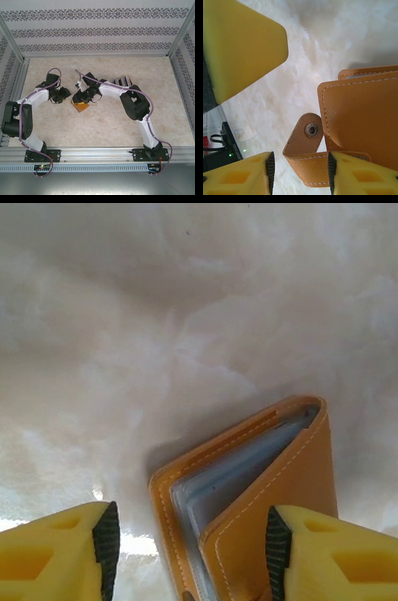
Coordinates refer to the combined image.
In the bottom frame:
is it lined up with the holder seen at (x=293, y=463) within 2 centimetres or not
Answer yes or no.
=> no
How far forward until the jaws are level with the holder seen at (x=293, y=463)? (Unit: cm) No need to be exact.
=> Roughly 5 centimetres ahead of the tips.
